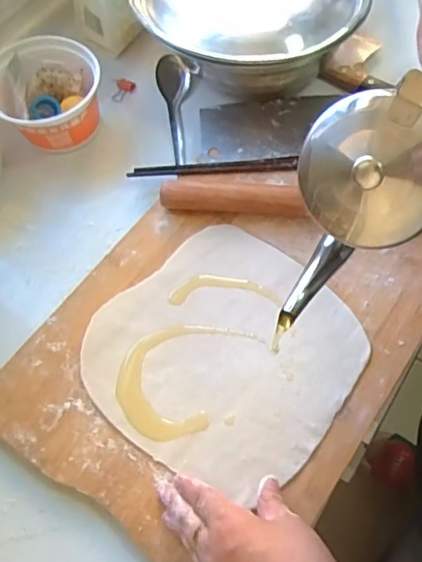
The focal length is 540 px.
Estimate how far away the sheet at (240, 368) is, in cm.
48.8
